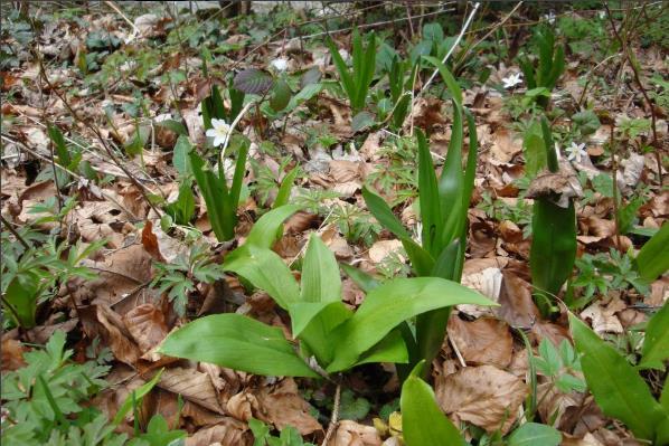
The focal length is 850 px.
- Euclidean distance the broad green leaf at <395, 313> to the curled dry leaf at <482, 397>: 12cm
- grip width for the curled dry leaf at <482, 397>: 5cm
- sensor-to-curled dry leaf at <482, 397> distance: 67cm
